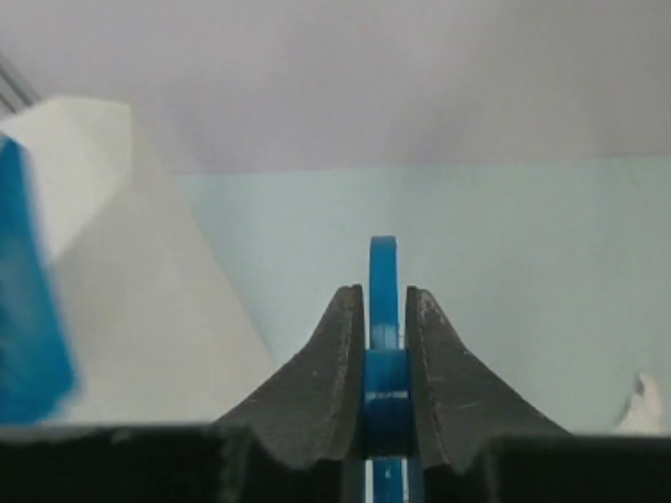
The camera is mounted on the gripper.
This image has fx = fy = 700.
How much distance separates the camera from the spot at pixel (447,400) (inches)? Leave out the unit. 3.5
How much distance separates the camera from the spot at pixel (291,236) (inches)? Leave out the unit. 30.6
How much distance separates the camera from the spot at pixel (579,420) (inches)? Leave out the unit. 20.8
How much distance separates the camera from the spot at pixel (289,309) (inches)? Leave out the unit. 28.0
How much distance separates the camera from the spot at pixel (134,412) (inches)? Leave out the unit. 20.5
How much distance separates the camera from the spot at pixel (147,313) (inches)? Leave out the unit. 18.9
